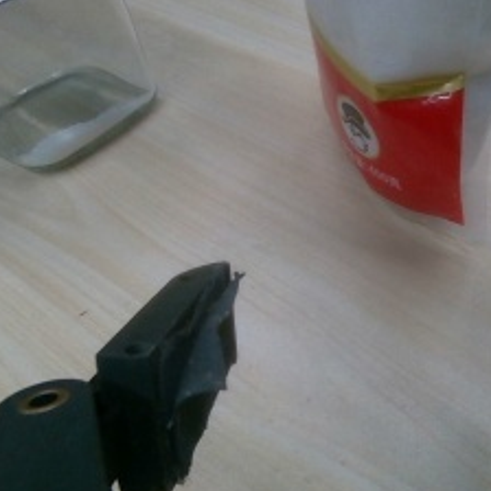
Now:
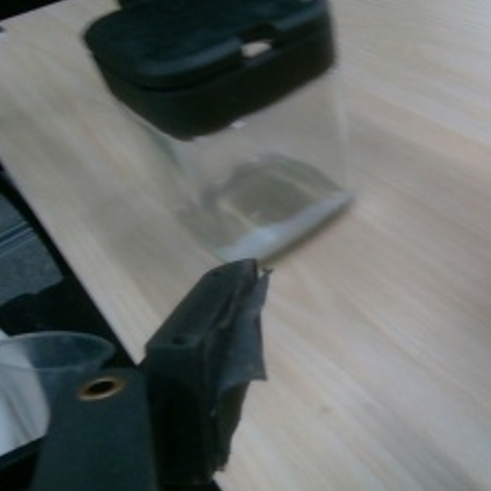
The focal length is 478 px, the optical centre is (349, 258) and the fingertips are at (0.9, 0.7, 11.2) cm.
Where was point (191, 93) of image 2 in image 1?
out of view
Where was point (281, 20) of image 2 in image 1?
out of view
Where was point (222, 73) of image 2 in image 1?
out of view
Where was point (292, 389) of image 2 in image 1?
[51, 299]
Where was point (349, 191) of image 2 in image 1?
[151, 91]
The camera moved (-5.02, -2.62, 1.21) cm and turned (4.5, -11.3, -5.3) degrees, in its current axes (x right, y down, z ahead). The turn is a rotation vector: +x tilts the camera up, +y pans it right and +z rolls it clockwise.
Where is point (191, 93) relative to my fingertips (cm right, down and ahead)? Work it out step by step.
Match in image 1: out of view, so can't triangulate
Depth ~ 14.4 cm
Right of the camera = (x - centre x) * depth / focal length = (191 - 349) * 14.4 / 478 = -4.8 cm
Down from the camera = (y - centre y) * depth / focal length = (93 - 258) * 14.4 / 478 = -5.0 cm
From the fingertips = (right, down, depth) - fingertips = (-4.8, -5.0, 14.4) - (0.9, 0.7, 11.2) = (-5.7, -5.7, 3.2) cm
Would the fingertips close on that exact spot? no
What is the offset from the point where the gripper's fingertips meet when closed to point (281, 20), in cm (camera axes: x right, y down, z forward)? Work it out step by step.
Match in image 1: out of view, so can't triangulate
Depth ~ 15.3 cm
Right of the camera = (x - centre x) * depth / focal length = (281 - 349) * 15.3 / 478 = -2.2 cm
Down from the camera = (y - centre y) * depth / focal length = (20 - 258) * 15.3 / 478 = -7.6 cm
From the fingertips = (right, down, depth) - fingertips = (-2.2, -7.6, 15.3) - (0.9, 0.7, 11.2) = (-3.1, -8.3, 4.1) cm
Would the fingertips close on that exact spot? no
